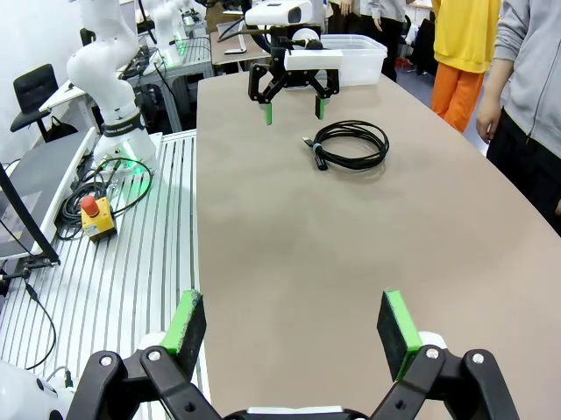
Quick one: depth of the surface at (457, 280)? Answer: ~0.379 m
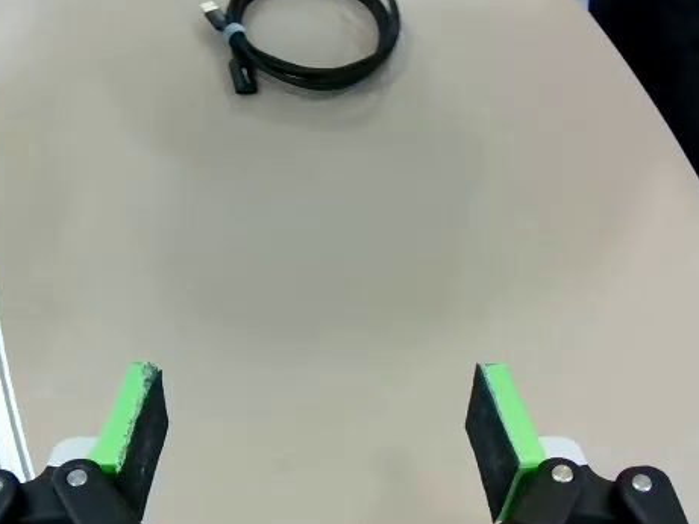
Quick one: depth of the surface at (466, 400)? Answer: ~0.358 m
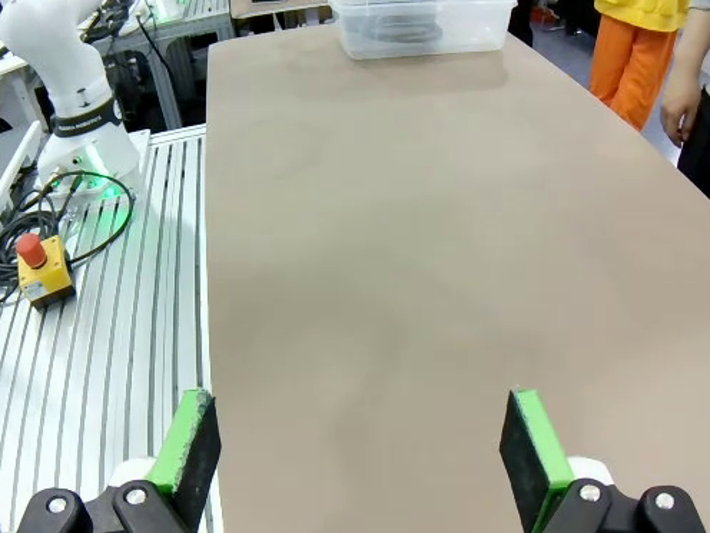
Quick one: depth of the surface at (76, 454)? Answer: ~0.504 m
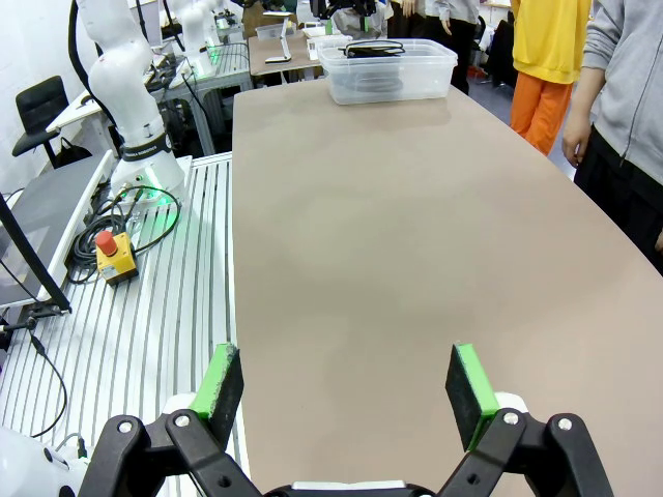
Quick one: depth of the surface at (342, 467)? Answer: ~0.295 m
